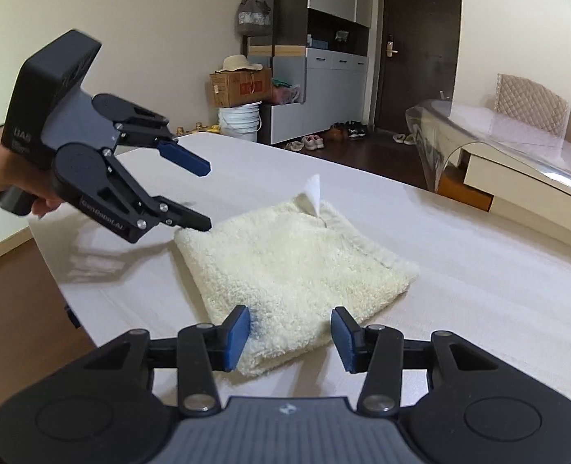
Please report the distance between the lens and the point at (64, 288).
7.6 inches
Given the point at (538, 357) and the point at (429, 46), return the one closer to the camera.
the point at (538, 357)
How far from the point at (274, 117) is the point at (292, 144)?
12.2 inches
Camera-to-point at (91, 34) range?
46.8 inches
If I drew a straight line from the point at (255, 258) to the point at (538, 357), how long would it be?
8.6 inches
